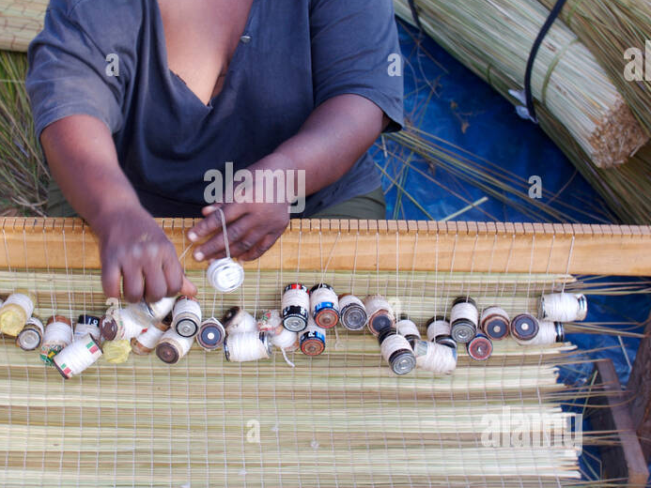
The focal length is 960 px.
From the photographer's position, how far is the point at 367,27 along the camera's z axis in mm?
1916

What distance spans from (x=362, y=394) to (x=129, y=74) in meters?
0.82

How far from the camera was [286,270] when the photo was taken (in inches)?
76.0

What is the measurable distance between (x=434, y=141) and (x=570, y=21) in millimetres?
570

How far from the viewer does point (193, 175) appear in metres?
2.07

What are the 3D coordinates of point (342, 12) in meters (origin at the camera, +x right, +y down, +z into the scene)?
(0.03, -0.46, 1.91)

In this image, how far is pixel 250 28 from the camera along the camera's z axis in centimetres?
192

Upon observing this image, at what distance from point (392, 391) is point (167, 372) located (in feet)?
1.57

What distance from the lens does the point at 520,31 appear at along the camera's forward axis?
2702 mm

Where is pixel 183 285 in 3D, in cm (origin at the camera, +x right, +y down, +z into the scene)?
(-25, 7, 168)

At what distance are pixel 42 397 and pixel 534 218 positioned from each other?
1.53 m

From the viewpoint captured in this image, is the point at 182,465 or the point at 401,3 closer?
the point at 182,465

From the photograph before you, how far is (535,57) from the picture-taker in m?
2.65

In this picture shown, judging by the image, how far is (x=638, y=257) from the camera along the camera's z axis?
6.32ft

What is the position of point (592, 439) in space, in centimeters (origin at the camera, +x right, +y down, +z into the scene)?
(59, 44, 219)

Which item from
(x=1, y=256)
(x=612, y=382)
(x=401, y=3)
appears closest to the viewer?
(x=1, y=256)

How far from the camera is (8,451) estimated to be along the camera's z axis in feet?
6.32

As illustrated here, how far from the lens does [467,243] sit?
1.94 metres

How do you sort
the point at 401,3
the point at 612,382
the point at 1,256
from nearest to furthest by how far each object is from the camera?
the point at 1,256 → the point at 612,382 → the point at 401,3

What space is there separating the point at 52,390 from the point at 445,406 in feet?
2.72

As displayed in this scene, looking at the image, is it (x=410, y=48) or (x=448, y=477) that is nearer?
(x=448, y=477)

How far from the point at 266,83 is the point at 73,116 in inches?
17.3

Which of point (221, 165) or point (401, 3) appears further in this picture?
point (401, 3)
